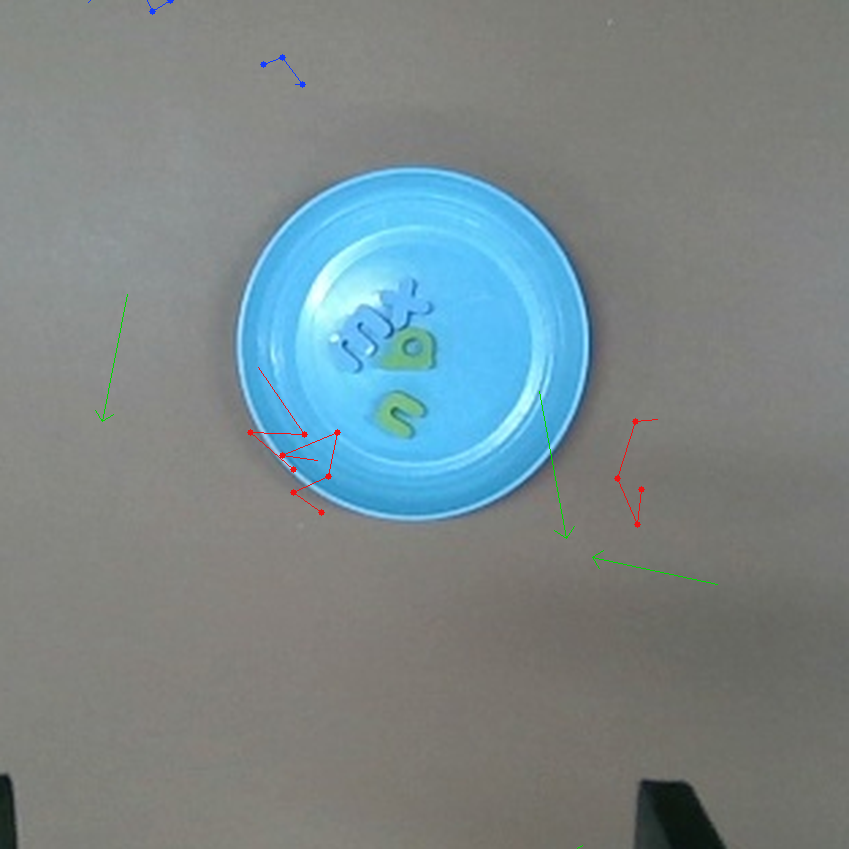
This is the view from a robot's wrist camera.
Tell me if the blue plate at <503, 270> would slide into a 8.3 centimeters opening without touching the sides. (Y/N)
N
